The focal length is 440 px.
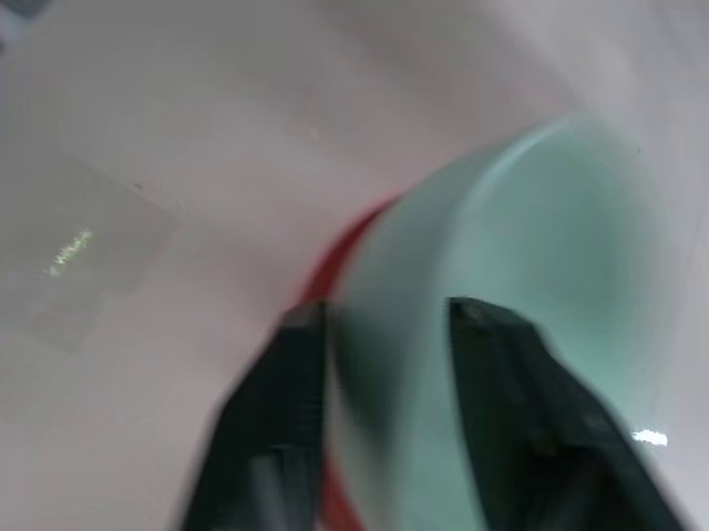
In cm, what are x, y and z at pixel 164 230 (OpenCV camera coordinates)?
(-7.2, -1.3, 17.1)

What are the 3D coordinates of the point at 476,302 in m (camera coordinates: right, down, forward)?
(0.027, 0.008, 0.090)

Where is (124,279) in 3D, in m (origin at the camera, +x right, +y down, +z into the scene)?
(-0.084, 0.006, 0.164)

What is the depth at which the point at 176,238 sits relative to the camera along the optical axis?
173 millimetres

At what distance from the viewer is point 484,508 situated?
75mm

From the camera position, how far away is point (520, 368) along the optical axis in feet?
0.219

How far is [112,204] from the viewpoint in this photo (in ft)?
0.536

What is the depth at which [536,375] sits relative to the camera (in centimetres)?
6.5

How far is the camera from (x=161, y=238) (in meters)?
0.171

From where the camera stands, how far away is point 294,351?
0.240ft

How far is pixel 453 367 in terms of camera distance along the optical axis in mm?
86

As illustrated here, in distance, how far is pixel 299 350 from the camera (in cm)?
7.3
